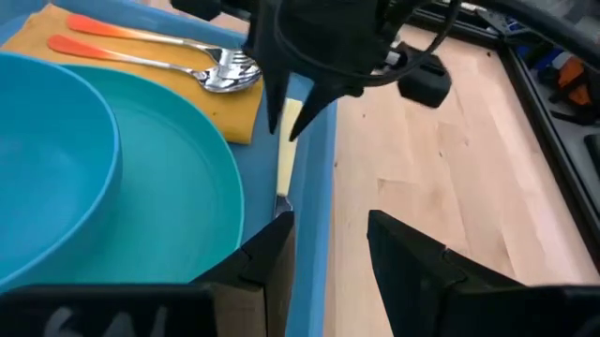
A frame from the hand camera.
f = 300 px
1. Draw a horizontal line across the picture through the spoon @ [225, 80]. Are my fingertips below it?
Yes.
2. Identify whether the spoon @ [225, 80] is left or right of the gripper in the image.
That's left.
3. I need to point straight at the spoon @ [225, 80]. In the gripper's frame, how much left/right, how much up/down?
Shift 8.7 cm left and 3.5 cm up.
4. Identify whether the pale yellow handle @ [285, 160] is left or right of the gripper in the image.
That's left.
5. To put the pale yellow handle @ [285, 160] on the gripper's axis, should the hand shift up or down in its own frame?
It's down.
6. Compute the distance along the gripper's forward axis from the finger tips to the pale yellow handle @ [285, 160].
18.1 cm more.
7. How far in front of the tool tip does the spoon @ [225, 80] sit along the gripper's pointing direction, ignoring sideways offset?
Around 21.9 cm to go.
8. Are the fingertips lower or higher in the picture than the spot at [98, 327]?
The fingertips are higher in the picture.
